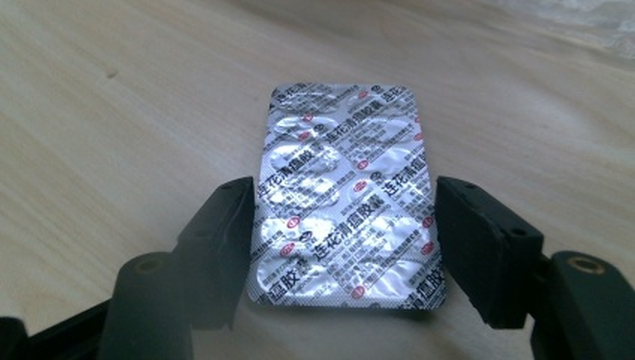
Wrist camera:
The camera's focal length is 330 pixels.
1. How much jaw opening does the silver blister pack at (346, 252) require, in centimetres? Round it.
Around 5 cm, I'd say.
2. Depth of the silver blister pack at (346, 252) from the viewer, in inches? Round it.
Somewhere near 3 in.
